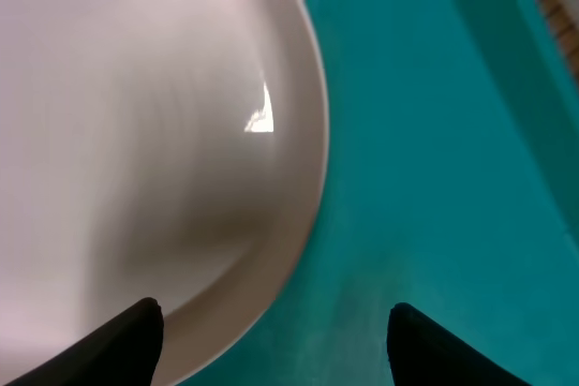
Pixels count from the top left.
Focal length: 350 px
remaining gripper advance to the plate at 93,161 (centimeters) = 4.4
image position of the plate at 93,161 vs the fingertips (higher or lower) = higher
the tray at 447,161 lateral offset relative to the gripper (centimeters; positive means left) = -6.7
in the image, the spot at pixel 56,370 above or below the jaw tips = below
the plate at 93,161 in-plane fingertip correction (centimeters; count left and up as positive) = (6.4, 2.9)
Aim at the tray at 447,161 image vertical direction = up
